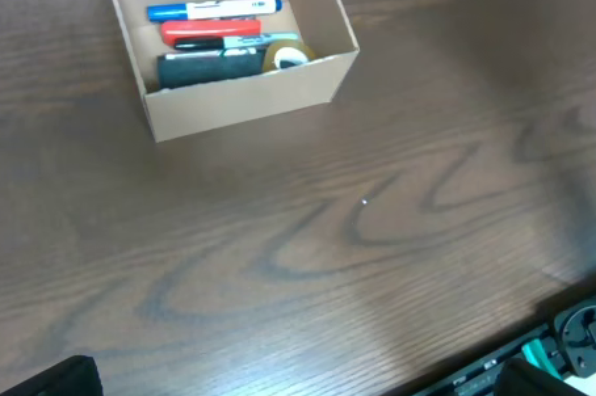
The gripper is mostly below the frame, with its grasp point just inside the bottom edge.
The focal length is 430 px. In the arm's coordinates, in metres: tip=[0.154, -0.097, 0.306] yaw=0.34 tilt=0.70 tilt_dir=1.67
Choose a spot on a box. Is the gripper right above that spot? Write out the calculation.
Box: pixel (194, 109)
Spot straight below the gripper: (224, 337)
Gap right in the picture: about -0.037 m
Gap up in the picture: about 0.199 m
Picture right, in the arm's axes = (cos(yaw), sin(yaw)) = (cos(0.34), sin(0.34)) = (0.943, 0.333)
Picture up, in the arm's axes = (-sin(yaw), cos(yaw)) = (-0.333, 0.943)
Move = gap right * picture right + gap up * picture up = -0.037 * (0.943, 0.333) + 0.199 * (-0.333, 0.943) = (-0.101, 0.175) m
Target = tip + move = (0.154, -0.097) + (-0.101, 0.175) = (0.053, 0.078) m
Distance to move = sqrt((-0.101)^2 + 0.175^2) = 0.202 m
Lined up (within 0.02 m)? 0.202 >= 0.02, so no
